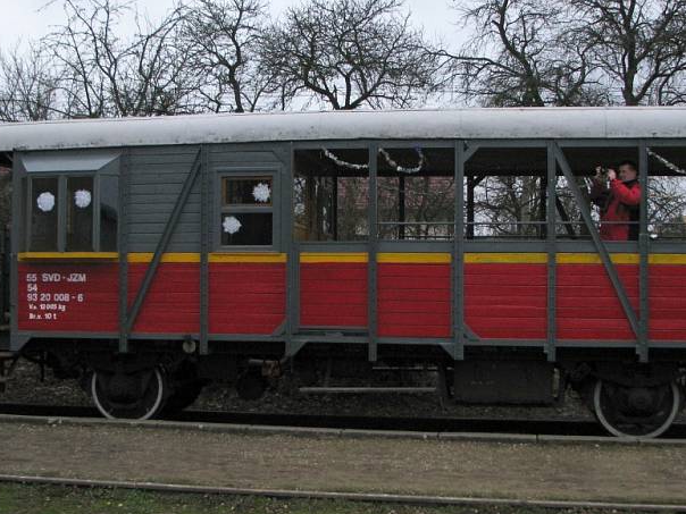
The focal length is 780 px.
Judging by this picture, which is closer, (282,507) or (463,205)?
(282,507)

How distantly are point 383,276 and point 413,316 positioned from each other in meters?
0.53

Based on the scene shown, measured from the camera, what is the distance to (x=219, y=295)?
855 cm

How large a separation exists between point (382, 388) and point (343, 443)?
1090 millimetres

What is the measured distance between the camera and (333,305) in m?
8.32

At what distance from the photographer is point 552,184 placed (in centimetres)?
800

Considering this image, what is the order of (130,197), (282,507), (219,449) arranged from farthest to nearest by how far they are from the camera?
(130,197) → (219,449) → (282,507)

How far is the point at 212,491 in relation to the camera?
19.5ft

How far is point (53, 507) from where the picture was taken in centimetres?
579

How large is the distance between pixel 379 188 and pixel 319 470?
3.39 meters

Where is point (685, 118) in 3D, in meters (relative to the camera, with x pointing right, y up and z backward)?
(3.46, 1.40, -7.84)

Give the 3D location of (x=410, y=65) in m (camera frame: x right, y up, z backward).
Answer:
(1.68, 4.76, -19.30)

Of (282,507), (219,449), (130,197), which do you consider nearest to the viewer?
(282,507)

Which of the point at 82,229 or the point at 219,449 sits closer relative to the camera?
the point at 219,449

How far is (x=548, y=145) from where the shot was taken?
8.05m

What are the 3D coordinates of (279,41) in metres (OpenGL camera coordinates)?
(-1.55, 5.32, -19.19)

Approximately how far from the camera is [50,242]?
8.88 meters

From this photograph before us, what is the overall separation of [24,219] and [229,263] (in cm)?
250

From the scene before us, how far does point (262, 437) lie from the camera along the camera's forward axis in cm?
789

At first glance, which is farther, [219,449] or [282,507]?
[219,449]

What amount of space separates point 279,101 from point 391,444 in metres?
13.0

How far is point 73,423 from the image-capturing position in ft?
27.6

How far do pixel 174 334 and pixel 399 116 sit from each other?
11.3ft
